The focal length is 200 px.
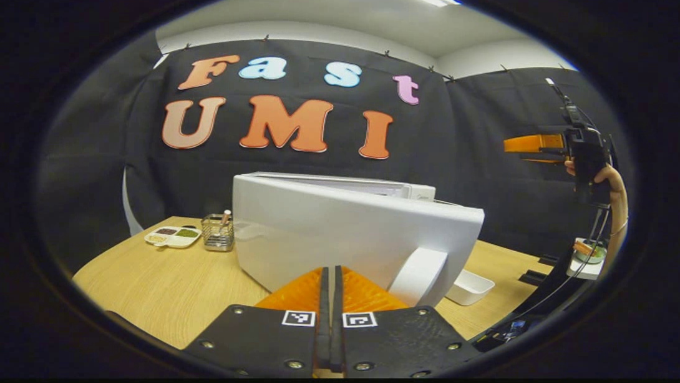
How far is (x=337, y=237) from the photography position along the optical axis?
0.177 m

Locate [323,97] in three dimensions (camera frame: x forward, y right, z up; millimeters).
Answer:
(873, -75, 518)

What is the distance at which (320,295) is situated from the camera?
10.0 centimetres

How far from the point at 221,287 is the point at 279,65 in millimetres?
1083

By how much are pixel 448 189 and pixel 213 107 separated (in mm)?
1364

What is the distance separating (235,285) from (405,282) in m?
0.356

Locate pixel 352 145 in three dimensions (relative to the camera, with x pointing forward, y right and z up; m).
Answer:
(0.930, 0.060, 0.251)

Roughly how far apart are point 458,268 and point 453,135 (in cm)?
127.6

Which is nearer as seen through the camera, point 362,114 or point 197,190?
point 197,190

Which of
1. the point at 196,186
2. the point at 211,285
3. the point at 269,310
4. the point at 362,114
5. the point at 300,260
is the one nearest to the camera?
the point at 269,310

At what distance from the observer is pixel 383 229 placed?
0.150 meters

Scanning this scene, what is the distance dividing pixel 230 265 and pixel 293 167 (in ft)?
1.865

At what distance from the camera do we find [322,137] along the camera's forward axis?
881 mm

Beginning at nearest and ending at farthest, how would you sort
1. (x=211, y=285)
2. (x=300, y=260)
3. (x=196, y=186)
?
1. (x=300, y=260)
2. (x=211, y=285)
3. (x=196, y=186)

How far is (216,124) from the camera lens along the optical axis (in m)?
0.723

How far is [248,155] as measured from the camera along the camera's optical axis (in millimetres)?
788

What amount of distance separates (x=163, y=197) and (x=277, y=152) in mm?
648

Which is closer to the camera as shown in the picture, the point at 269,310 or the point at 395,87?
the point at 269,310

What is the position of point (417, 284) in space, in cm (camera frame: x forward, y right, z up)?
(11.1, 5.2, -6.9)

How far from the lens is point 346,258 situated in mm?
172

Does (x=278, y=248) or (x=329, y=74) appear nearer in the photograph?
(x=278, y=248)

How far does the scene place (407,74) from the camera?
1043 mm

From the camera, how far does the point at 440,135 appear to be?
1.081 metres
